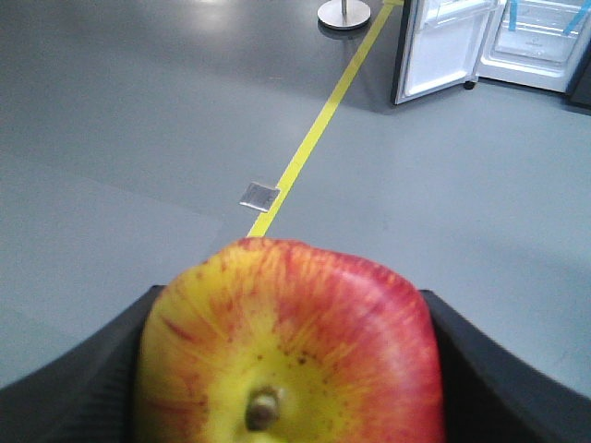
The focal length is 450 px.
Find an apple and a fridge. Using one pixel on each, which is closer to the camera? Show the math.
Apple: pixel (282, 341), depth ≈ 9.2 cm
Fridge: pixel (454, 41), depth ≈ 173.2 cm
Depths: 9.2 < 173.2
Closer to the camera: apple
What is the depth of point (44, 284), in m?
1.468
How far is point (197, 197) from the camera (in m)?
1.662
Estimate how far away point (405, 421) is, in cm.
8.7
